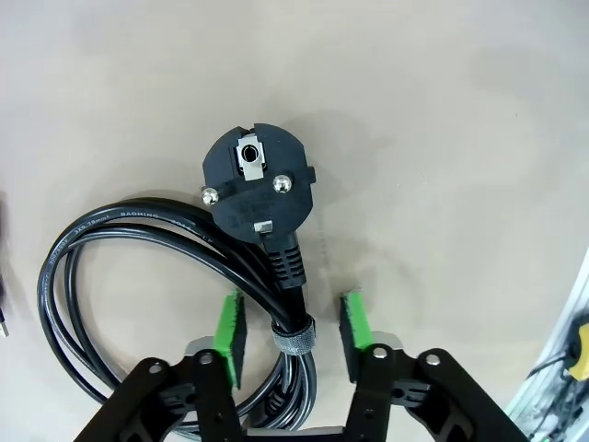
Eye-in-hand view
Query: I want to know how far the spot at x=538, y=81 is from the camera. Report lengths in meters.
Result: 0.115 meters.
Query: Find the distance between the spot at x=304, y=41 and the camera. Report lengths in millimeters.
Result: 115 millimeters.
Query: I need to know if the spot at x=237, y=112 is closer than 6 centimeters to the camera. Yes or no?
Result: No.
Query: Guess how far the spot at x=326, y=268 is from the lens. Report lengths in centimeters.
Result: 14.9 centimeters.
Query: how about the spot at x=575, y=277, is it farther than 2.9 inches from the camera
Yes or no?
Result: Yes.
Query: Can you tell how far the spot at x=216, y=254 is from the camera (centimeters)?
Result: 13.5 centimeters.
